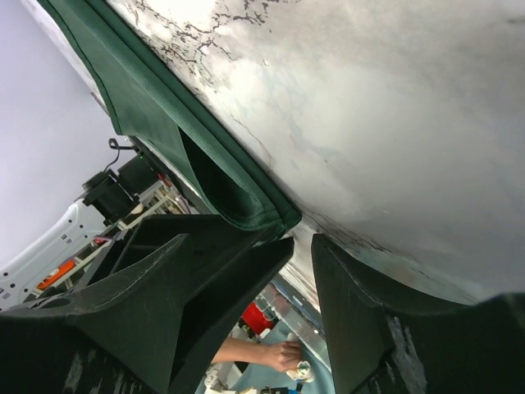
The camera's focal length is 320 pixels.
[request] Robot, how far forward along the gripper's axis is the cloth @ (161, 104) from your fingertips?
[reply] Roughly 5.0 centimeters ahead of the tips.
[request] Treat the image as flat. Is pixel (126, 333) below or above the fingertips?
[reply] Pixel (126, 333) appears below the fingertips in the image.
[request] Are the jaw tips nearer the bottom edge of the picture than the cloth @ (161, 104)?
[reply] Yep.
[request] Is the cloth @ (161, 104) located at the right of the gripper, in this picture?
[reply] nope
